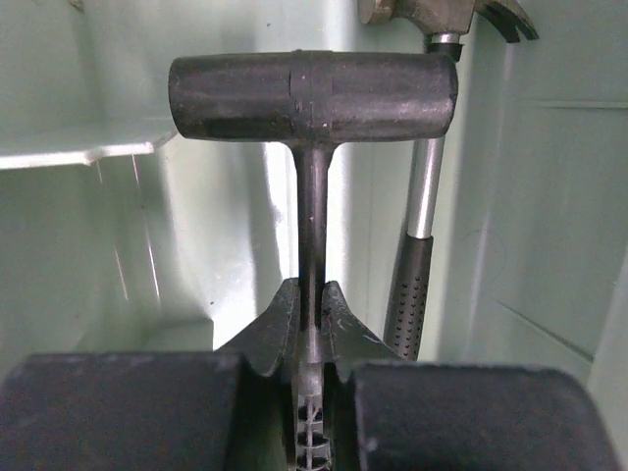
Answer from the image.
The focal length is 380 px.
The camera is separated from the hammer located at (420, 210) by 0.193 m.
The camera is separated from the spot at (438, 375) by 0.034 m.
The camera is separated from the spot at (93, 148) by 0.066 m.
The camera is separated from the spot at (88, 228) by 0.152 m.
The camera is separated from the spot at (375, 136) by 0.106 m.
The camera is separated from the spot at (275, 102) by 0.099 m.
